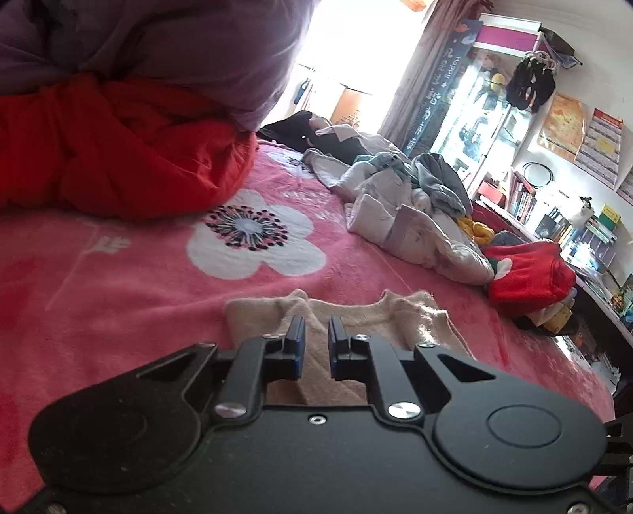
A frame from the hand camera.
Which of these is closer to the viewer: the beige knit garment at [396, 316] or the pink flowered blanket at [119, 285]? The pink flowered blanket
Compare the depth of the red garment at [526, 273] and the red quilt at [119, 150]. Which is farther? The red garment
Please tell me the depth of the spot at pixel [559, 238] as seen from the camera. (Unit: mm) Around 1290 mm
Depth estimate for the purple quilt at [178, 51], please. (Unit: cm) Around 24.2 cm
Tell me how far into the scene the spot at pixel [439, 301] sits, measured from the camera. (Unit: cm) Around 40.6 cm
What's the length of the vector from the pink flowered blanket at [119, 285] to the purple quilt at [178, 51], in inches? Around 10.0 in
